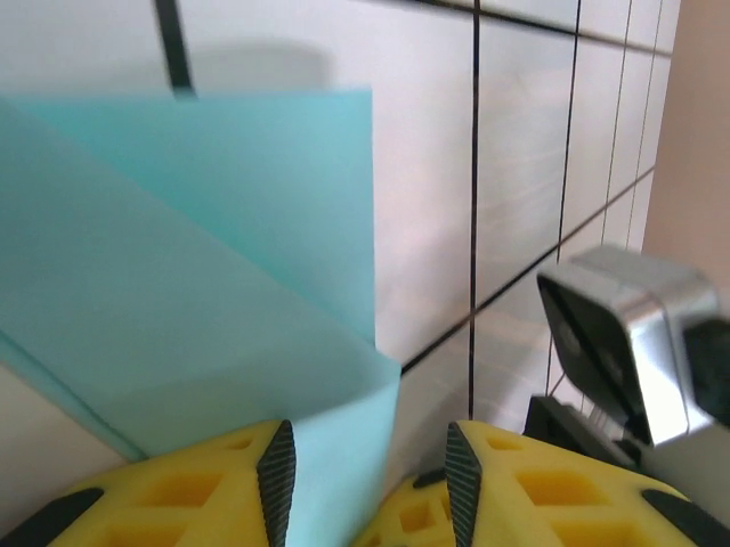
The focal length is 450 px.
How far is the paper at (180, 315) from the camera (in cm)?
7.2
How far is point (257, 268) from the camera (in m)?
0.09
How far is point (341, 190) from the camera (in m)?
0.10
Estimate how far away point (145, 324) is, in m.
0.07
